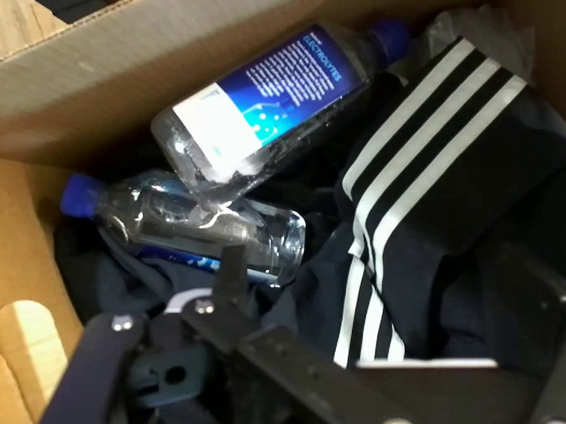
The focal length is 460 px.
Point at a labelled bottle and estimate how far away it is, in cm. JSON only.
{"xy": [252, 122], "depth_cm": 26.5}
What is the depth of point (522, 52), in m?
0.330
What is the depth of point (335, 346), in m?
0.327
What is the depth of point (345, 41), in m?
0.281
